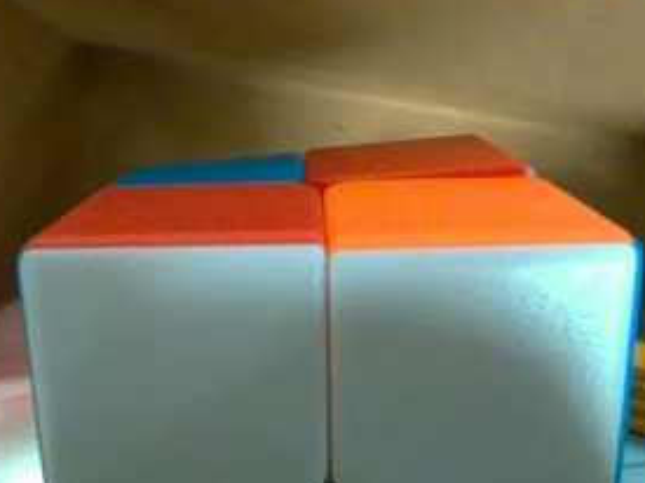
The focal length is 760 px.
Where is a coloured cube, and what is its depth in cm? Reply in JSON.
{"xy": [484, 270], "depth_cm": 5.9}
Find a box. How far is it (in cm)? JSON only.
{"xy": [26, 17], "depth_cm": 16.4}
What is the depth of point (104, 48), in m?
0.19
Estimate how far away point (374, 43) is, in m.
0.14
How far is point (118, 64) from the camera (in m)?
0.20
